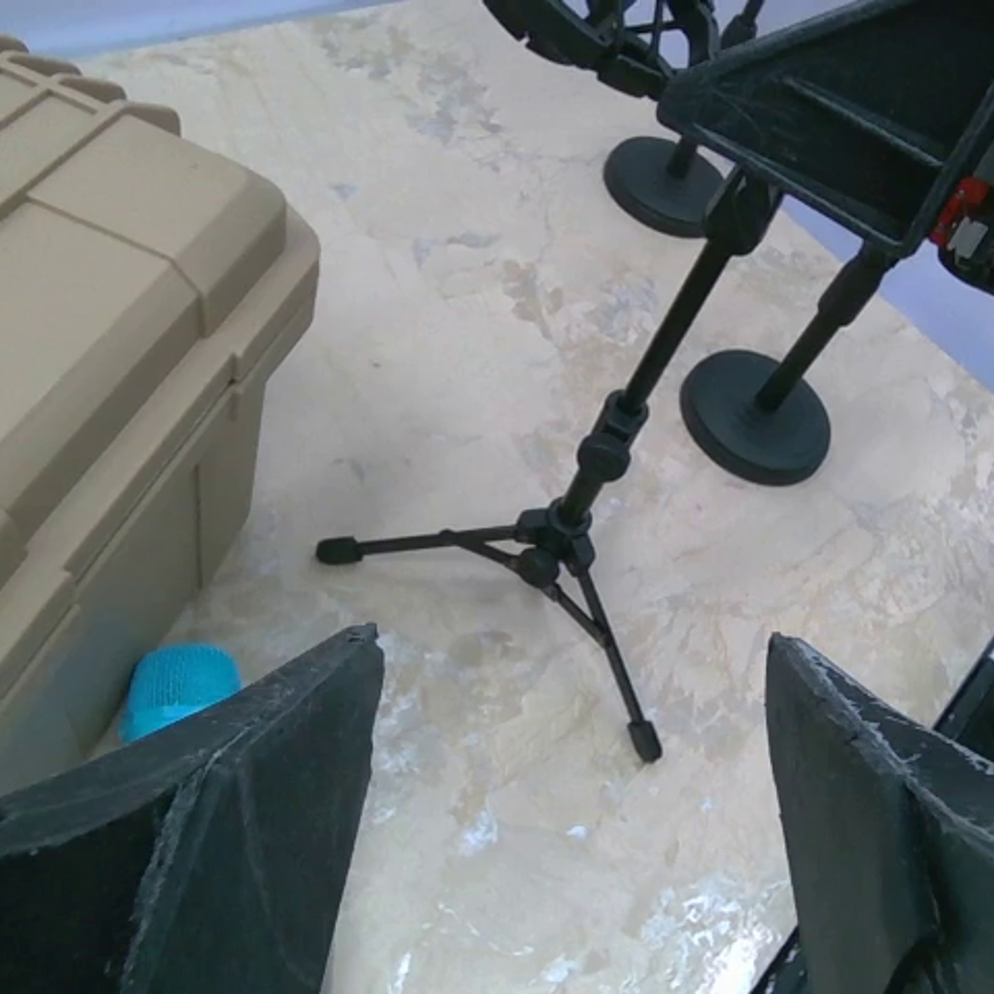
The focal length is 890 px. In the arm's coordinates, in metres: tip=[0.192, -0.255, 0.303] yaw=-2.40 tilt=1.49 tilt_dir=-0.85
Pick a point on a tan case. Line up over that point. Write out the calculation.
Tan case: at (25, 278)
Where the gripper would land: (386, 964)
Gap right in the image ≈ -0.139 m
Gap up in the image ≈ 0.123 m
Image right, in the arm's axes = (cos(yaw), sin(yaw)) = (cos(-2.40), sin(-2.40)) = (-0.737, -0.675)
Image up, in the arm's axes = (-sin(yaw), cos(yaw)) = (0.675, -0.737)
Move = gap right × image right + gap up × image up = -0.139 × (-0.737, -0.675) + 0.123 × (0.675, -0.737) = (0.185, 0.003) m
Goal = tip + move = (0.192, -0.255) + (0.185, 0.003) = (0.377, -0.252) m
Length of the move = √(0.185² + 0.003²) = 0.185 m
Already lined up (within 0.02 m)? 0.185 ≥ 0.02, so no
